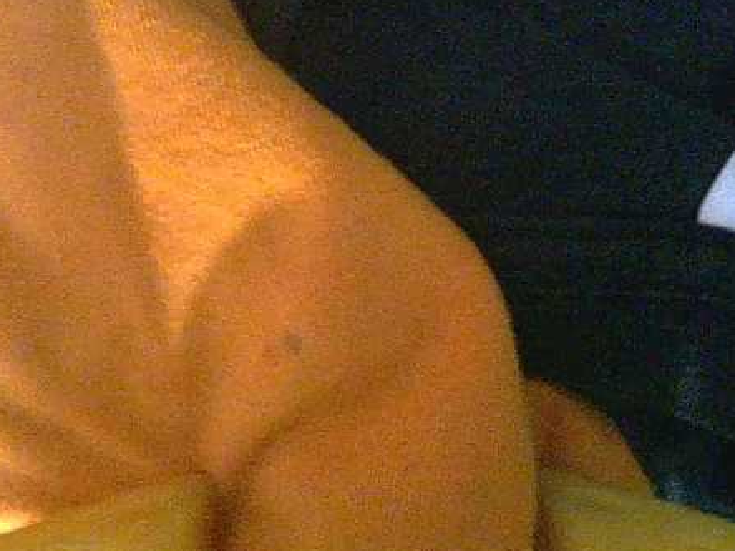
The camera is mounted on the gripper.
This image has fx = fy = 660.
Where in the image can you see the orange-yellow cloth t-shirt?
(25,191)
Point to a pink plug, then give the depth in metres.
The camera can't see the pink plug from here.
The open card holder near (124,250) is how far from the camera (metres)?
I can't see the open card holder here.
